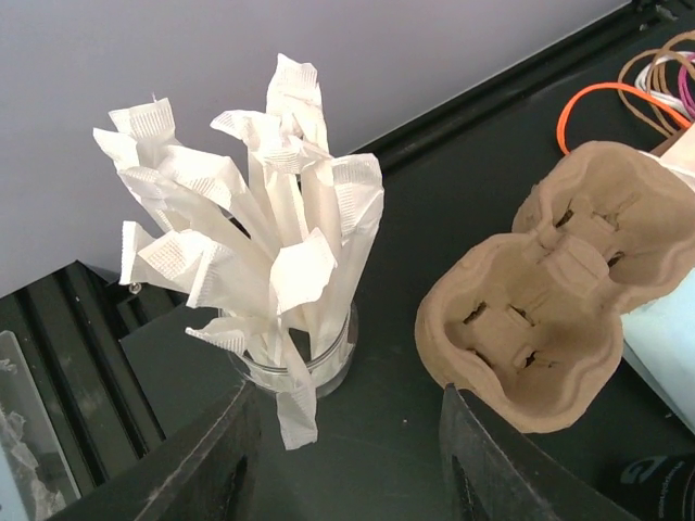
the spot at 77,142 vs the spot at 409,177, which is further away
the spot at 409,177
the depth at the spot at 181,281?
0.101 metres
At what distance from the camera does the spot at 464,343 appear?
0.281 metres
Camera distance of the spot at 526,53?
0.486 metres
Between the spot at 336,128 and the spot at 536,271, what's closest to the camera?
the spot at 536,271
